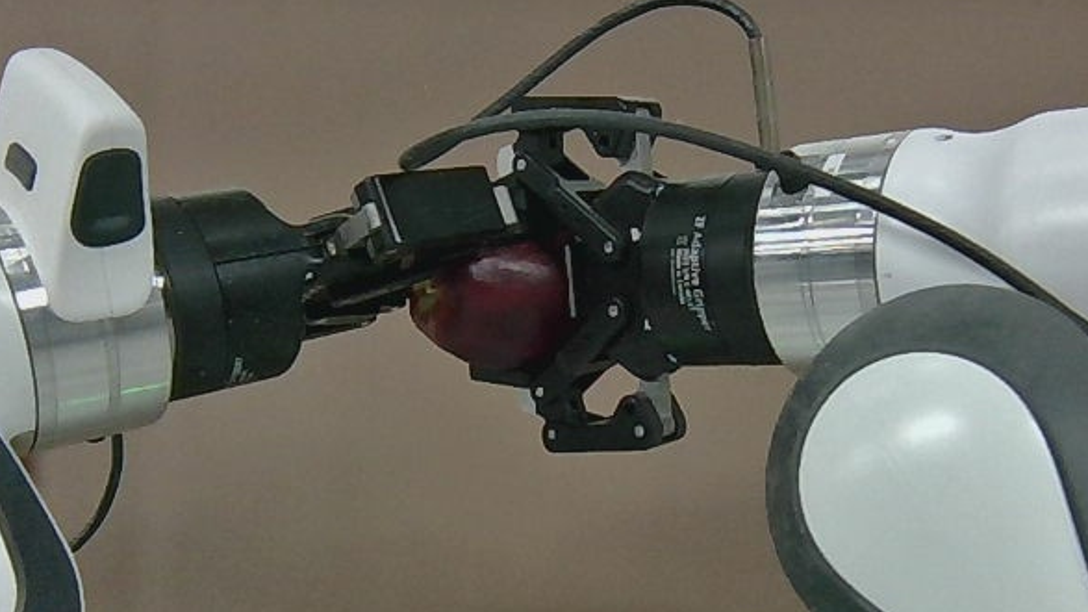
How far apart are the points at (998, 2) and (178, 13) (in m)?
0.599
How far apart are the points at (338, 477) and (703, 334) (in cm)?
46.5
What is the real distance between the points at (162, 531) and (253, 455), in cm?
7.9
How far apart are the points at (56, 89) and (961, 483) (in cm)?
30.8
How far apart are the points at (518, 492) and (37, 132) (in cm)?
50.1
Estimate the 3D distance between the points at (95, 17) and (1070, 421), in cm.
85.1
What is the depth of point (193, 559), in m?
0.866
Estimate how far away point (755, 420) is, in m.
0.888
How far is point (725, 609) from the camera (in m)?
0.867
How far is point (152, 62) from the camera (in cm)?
92.2
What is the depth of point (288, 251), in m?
0.474
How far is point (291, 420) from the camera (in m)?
0.884
